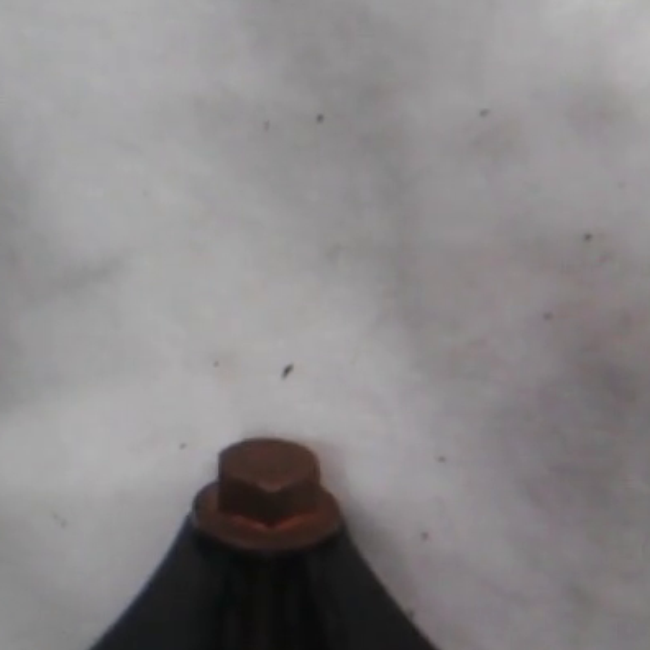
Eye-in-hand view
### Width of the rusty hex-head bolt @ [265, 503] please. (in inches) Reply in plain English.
The span of the rusty hex-head bolt @ [265, 503] from edge to edge is 0.7 in.

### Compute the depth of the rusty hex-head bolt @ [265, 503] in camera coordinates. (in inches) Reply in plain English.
In this image, the depth of the rusty hex-head bolt @ [265, 503] is roughly 4.1 in.

